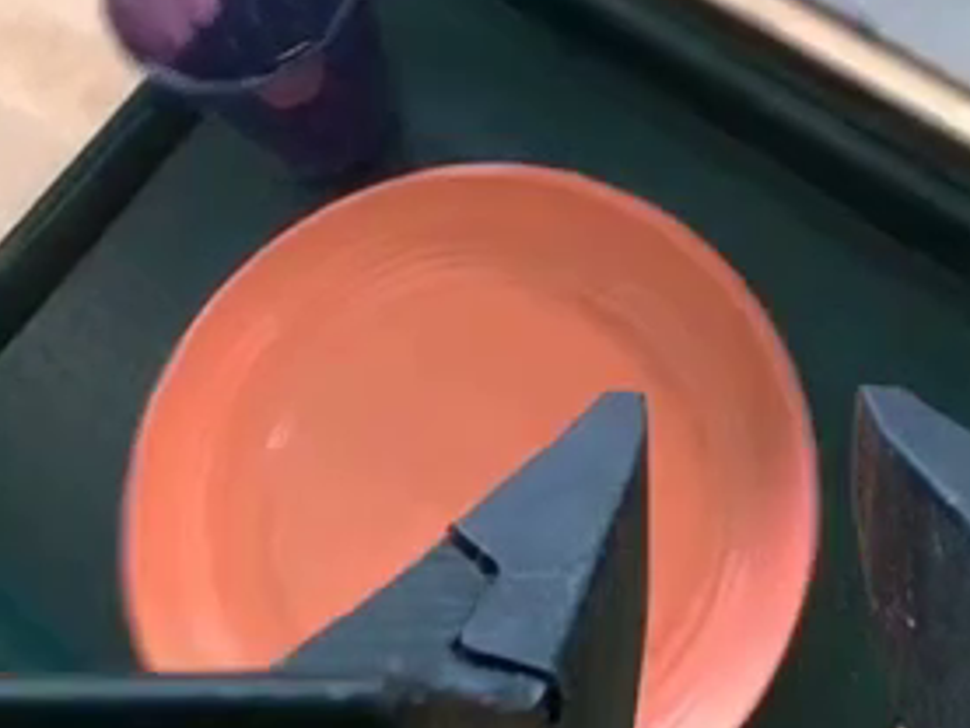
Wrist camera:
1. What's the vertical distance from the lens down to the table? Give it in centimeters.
Approx. 45.2 cm.
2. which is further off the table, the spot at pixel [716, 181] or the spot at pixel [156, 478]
The spot at pixel [156, 478].
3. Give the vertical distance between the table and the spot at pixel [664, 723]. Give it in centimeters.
Approx. 2.2 cm.
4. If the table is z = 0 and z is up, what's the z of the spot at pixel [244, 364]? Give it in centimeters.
Approx. 2.1 cm.
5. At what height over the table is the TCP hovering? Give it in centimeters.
Approx. 34.2 cm.
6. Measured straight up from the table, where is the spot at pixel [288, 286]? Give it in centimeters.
Approx. 2.6 cm.
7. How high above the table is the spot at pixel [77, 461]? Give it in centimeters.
Approx. 0.0 cm.
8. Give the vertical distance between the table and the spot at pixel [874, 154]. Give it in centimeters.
Approx. 2.0 cm.
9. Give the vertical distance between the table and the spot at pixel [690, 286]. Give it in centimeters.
Approx. 3.2 cm.
